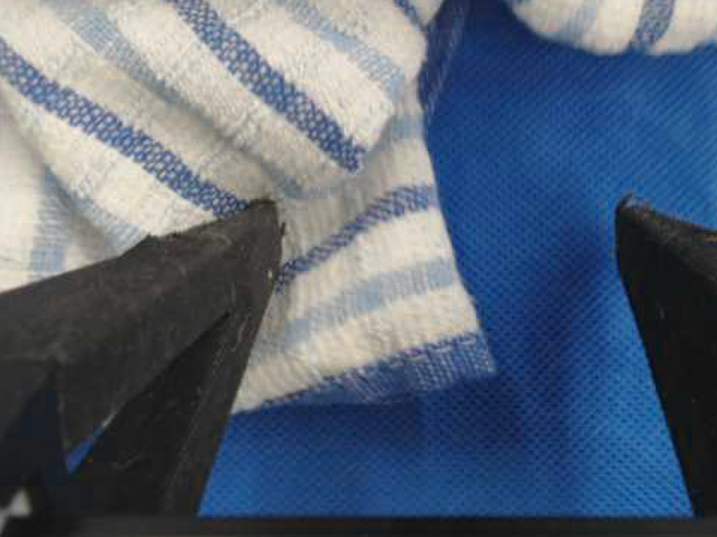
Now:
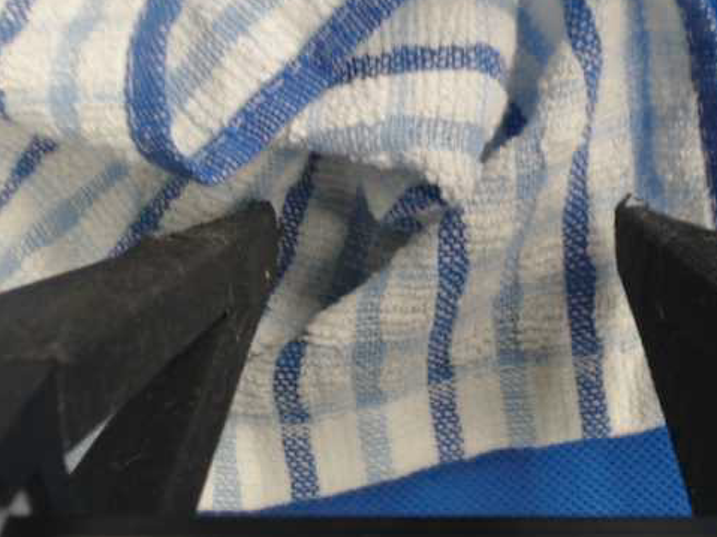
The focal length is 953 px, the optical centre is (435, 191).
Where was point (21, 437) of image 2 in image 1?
on the gripper
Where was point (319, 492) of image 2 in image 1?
out of view
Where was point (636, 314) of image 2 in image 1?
on the gripper
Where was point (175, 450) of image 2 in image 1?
on the gripper
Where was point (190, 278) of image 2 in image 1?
on the gripper
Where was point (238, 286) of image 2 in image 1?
on the gripper
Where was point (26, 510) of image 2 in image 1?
on the gripper
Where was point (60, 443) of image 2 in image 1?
on the gripper
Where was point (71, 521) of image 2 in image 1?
on the gripper
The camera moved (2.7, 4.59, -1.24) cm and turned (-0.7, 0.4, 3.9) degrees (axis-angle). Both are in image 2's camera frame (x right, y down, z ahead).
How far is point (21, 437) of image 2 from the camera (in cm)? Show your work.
Same point in image 1: it moves with the camera, so can't triangulate
Depth ≈ 8.8 cm
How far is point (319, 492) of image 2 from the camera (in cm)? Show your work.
Same point in image 1: out of view, so can't triangulate
Depth ≈ 17.5 cm
